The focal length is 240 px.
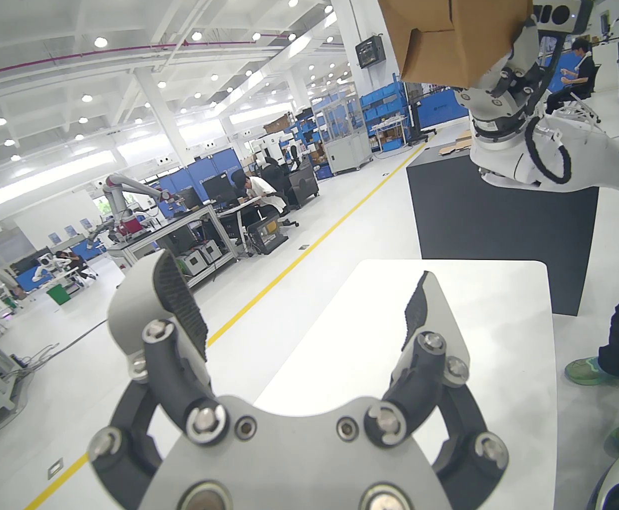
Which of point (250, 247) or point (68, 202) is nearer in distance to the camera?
point (250, 247)

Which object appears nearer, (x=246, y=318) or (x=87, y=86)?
(x=246, y=318)

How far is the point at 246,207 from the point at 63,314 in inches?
181.06

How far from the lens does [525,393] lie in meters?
0.424

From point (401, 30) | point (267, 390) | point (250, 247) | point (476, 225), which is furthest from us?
point (250, 247)

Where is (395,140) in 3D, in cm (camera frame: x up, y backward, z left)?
(254.5, -536.8, -190.2)

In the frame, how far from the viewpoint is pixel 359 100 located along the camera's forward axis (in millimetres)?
5198

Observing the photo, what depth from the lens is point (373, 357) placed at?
24.16 inches

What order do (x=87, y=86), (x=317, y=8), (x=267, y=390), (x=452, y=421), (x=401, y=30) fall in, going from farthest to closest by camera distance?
(x=317, y=8) > (x=87, y=86) > (x=267, y=390) > (x=401, y=30) > (x=452, y=421)

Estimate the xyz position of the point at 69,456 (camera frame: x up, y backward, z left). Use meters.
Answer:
(-1.406, -1.374, 1.667)

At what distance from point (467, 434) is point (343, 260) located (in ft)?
7.858

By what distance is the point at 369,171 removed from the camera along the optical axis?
526.1 cm

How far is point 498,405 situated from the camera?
426 mm

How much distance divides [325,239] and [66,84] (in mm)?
6078

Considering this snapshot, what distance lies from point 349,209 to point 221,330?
247.7cm

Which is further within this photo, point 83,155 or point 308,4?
point 83,155

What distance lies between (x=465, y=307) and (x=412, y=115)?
5678 millimetres

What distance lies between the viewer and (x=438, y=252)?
1.378m

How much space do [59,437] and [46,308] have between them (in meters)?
5.733

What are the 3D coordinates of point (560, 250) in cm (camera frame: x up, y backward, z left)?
(2.1, -105.5, -114.2)

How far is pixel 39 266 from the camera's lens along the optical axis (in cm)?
486.0

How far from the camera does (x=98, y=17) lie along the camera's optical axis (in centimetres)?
342.1

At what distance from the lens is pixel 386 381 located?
1.789 feet
